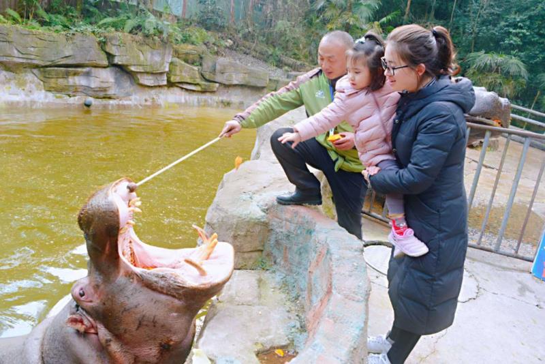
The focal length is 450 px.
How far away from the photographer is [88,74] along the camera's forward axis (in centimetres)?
1108

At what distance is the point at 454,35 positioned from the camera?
18.7 m

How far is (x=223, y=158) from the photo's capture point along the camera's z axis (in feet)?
23.2

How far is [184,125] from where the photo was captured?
32.3 ft

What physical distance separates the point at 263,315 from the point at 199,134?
681cm

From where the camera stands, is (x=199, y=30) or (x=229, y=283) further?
(x=199, y=30)

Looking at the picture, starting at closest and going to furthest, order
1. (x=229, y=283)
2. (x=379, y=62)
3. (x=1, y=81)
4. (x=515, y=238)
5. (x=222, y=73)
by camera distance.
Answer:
(x=379, y=62)
(x=229, y=283)
(x=515, y=238)
(x=1, y=81)
(x=222, y=73)

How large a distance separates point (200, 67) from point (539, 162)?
9.72 meters

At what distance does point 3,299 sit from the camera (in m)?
3.22

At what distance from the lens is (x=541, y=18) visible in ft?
53.3

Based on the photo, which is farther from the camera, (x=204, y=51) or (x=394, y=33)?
(x=204, y=51)

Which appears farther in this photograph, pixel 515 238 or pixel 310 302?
pixel 515 238

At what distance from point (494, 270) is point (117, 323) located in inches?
130

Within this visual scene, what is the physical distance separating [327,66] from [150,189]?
3.24 meters

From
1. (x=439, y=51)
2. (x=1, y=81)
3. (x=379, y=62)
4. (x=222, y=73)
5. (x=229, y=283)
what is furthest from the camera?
(x=222, y=73)

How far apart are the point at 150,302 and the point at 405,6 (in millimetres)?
20587

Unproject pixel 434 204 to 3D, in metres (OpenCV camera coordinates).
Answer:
(0.69, 0.09, 1.90)

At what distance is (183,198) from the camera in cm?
519

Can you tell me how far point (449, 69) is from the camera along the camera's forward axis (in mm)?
1938

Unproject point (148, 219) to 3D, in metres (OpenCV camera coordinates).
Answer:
(-1.27, 0.38, 4.60)

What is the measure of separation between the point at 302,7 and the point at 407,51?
19281mm

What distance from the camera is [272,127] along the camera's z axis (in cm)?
527

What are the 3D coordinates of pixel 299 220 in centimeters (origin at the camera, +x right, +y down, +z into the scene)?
(16, 23, 273)
